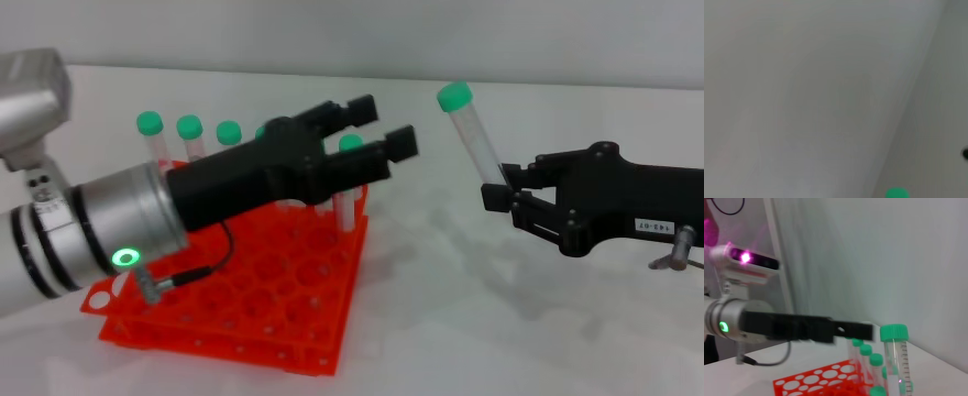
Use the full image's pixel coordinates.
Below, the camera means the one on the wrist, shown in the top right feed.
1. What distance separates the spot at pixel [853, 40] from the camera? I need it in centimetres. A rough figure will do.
68 centimetres
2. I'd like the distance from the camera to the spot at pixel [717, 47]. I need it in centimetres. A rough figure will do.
38 centimetres
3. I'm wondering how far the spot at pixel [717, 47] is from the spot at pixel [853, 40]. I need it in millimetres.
383 millimetres
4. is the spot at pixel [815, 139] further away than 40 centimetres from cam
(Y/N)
Y
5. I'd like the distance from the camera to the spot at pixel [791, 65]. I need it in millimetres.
517 millimetres
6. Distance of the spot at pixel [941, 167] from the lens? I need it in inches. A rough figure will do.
42 inches
